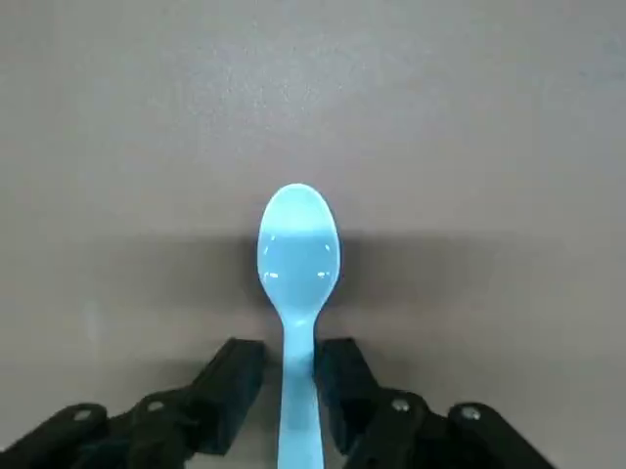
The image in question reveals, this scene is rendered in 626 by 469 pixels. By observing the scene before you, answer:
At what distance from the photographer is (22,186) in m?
0.149

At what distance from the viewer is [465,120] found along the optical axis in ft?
0.473

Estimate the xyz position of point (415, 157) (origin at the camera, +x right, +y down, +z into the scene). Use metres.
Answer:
(0.038, -0.031, 0.146)

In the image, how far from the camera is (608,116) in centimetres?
14.4

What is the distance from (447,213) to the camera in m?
0.150

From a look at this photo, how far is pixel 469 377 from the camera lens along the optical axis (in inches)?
6.35

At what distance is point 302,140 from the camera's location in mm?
145

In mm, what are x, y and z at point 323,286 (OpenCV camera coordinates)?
(3, 19, 146)

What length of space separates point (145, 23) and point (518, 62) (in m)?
0.140

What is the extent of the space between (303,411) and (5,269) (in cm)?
13.5

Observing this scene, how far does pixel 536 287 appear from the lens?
0.508ft

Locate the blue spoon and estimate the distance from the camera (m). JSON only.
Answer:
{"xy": [296, 255], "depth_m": 0.145}

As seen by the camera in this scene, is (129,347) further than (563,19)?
Yes

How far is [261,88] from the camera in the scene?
0.467ft

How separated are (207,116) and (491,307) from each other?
13.7 centimetres

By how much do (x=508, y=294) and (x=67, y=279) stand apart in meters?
0.182
